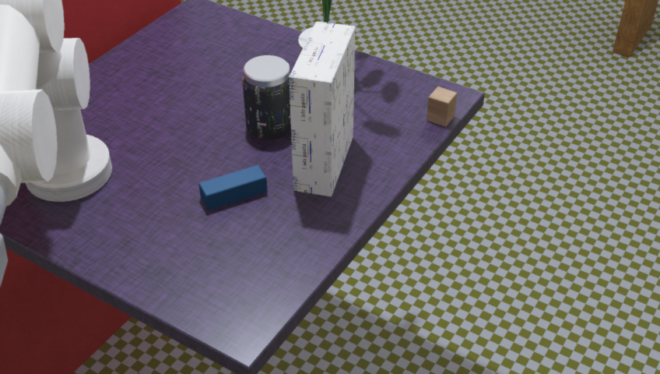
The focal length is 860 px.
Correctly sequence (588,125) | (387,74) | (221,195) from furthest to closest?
(588,125) → (387,74) → (221,195)

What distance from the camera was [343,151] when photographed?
4.486 feet

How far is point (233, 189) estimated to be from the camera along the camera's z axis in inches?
51.11

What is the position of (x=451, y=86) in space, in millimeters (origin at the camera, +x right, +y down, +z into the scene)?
(217, -179, 1545)

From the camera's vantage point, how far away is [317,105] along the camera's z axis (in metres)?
1.22

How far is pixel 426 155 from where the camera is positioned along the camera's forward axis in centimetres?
140.0

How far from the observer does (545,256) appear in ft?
7.44

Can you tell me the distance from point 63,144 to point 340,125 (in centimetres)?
41.3

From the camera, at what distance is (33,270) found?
174.7 centimetres

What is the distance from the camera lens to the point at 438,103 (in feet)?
4.70

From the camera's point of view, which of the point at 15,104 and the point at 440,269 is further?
the point at 440,269

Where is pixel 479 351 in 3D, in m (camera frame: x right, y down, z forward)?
(0.353, 0.388, 2.034)

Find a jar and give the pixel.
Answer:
[267,97]

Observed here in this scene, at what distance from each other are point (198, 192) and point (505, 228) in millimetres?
1224

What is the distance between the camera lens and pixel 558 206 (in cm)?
241.4

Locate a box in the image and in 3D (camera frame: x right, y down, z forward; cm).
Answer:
(322,107), at (-1.0, -11.1, 121.7)

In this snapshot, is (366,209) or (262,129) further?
(262,129)

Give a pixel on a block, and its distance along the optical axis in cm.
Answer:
[441,106], 143.4 cm

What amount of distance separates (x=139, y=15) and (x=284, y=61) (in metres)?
0.50

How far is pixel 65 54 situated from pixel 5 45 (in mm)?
196
